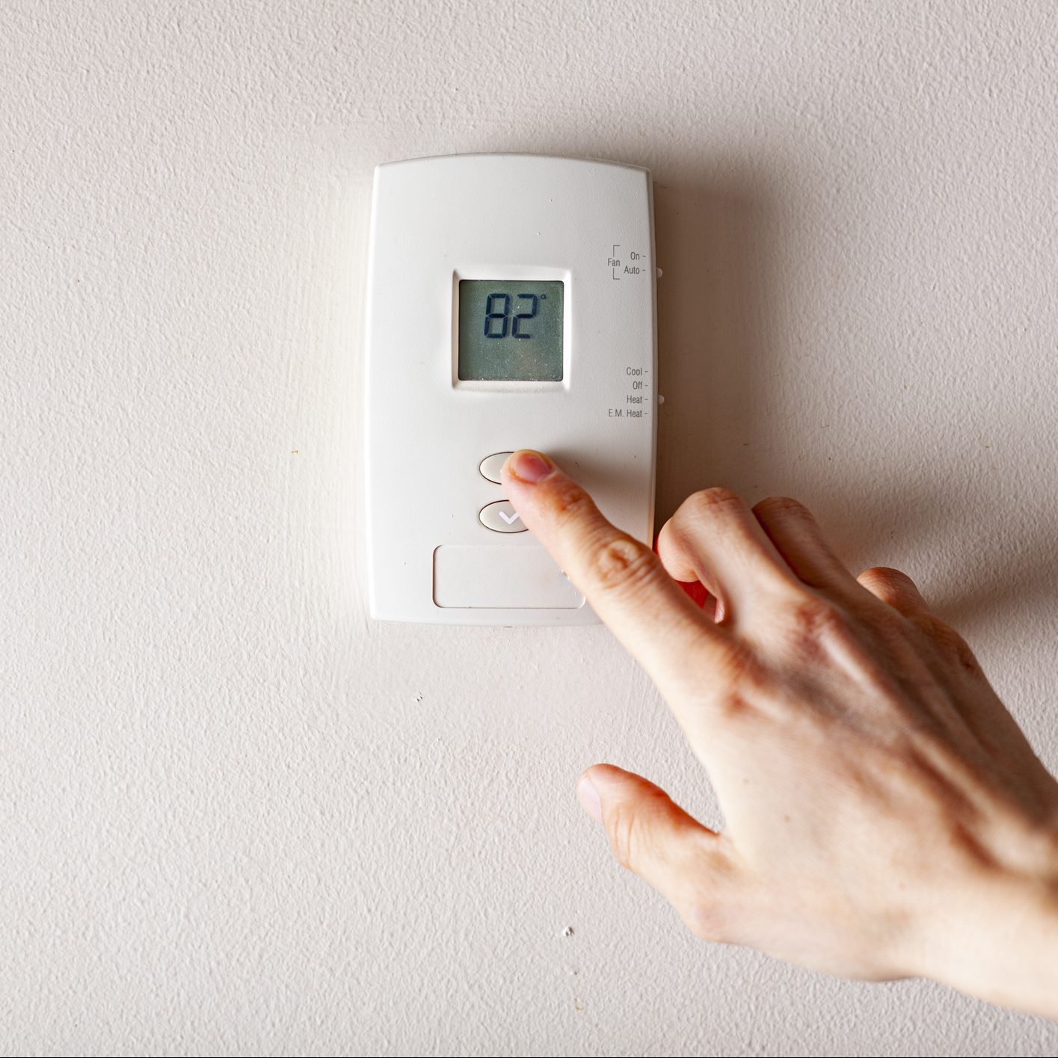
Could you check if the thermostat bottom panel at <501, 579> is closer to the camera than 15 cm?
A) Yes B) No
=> B) No
